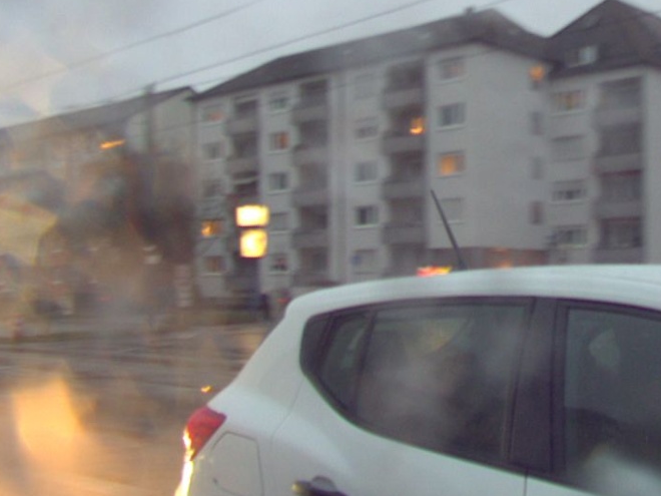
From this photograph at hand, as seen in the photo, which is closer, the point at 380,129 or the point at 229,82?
the point at 380,129

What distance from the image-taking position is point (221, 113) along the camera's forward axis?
72830 mm

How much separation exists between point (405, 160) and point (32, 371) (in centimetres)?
3564

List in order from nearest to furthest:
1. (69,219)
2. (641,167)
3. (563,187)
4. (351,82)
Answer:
(641,167)
(563,187)
(351,82)
(69,219)

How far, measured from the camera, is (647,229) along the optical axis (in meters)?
54.8

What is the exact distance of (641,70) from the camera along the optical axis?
55.5m

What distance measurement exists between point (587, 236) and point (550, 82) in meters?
9.68

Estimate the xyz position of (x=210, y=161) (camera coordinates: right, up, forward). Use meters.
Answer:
(-8.26, 6.06, 74.01)

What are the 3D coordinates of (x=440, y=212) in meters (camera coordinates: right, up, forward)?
(6.49, 1.98, 57.24)

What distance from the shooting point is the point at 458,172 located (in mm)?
56493

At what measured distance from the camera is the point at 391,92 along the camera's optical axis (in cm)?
5966

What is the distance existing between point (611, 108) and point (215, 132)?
94.7 ft

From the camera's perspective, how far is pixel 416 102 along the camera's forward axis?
5799cm

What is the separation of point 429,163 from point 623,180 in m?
11.5

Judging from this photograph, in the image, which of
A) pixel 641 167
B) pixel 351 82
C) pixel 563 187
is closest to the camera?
pixel 641 167

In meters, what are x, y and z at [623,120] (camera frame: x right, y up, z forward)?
(16.76, 7.07, 55.38)

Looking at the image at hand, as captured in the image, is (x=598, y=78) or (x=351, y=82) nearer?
(x=598, y=78)

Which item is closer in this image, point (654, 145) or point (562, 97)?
point (654, 145)

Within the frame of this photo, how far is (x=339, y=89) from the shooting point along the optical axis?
63.8 meters

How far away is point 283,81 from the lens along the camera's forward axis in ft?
221

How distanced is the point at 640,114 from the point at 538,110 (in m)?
6.66

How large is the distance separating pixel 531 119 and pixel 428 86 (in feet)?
21.6

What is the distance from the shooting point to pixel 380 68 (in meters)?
61.1
